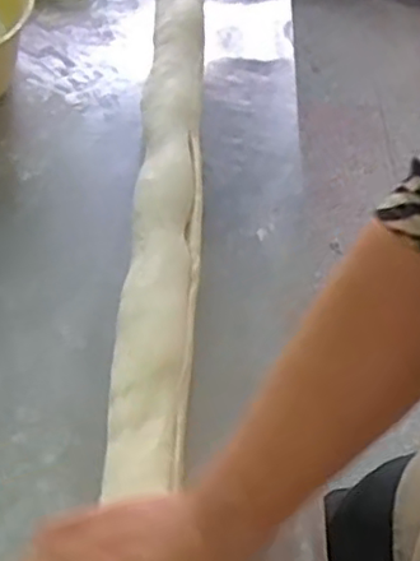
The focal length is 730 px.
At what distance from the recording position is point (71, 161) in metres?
0.73

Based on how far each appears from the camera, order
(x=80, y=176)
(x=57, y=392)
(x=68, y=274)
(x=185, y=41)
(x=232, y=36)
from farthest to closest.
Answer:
(x=232, y=36), (x=185, y=41), (x=80, y=176), (x=68, y=274), (x=57, y=392)

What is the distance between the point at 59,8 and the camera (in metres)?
0.89

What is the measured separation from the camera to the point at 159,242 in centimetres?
62.6

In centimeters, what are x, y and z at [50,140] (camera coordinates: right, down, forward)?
(-16.4, -14.3, 74.9)

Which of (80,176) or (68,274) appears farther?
(80,176)

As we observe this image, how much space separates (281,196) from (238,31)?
0.27 meters

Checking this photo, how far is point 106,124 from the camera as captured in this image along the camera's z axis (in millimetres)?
778

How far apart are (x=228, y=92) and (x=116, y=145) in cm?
16.0

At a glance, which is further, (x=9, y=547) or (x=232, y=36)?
(x=232, y=36)

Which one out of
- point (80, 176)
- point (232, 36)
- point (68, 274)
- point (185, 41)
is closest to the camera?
point (68, 274)

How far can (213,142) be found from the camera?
30.76 inches

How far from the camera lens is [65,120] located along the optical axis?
772 mm

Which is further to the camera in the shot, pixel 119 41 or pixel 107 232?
pixel 119 41

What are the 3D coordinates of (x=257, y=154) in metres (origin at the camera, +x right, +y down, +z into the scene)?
(0.049, -0.130, 0.776)

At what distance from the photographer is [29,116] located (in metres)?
0.77

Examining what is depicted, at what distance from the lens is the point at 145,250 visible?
620 millimetres

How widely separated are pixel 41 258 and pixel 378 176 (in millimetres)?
1323

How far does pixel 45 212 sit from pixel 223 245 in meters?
0.17

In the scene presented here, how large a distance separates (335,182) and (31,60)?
1.15m

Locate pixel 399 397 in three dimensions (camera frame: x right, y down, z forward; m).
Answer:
(0.101, 0.063, 0.400)

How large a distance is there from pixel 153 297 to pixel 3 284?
147mm

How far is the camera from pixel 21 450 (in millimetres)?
541
